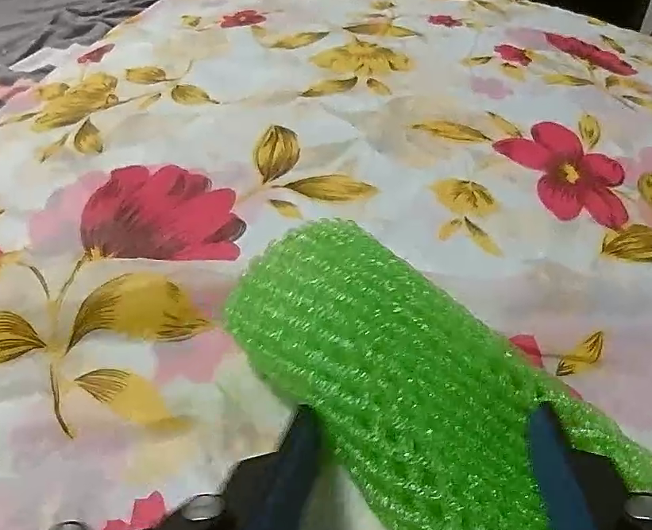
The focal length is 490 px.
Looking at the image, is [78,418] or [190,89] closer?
[78,418]

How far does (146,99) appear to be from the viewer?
0.262m

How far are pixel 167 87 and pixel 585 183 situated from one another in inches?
9.50

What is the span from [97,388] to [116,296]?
33mm

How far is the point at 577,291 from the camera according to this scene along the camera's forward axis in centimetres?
15.9

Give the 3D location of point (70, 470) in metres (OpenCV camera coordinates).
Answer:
(-0.078, 0.056, 0.118)

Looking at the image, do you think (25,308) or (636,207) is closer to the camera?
(25,308)

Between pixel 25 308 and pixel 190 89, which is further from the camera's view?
pixel 190 89

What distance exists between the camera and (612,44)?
1.184 ft

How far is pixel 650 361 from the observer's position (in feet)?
0.447

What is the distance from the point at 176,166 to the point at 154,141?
0.029 meters

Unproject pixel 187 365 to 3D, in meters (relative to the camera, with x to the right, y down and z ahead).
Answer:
(-0.043, 0.029, 0.142)

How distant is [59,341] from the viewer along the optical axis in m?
0.147

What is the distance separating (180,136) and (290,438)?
176mm

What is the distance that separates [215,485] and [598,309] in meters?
0.139

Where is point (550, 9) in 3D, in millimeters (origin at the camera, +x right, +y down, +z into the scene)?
(220, -276, 418)

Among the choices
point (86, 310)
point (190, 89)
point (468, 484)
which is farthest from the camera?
point (190, 89)

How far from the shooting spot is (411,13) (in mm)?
362

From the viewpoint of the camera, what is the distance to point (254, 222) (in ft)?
0.607

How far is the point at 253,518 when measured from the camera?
0.077 metres

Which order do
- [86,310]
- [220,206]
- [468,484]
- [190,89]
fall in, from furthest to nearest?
[190,89] > [220,206] > [86,310] > [468,484]

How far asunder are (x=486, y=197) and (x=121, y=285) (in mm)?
147

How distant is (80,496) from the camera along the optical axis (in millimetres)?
113
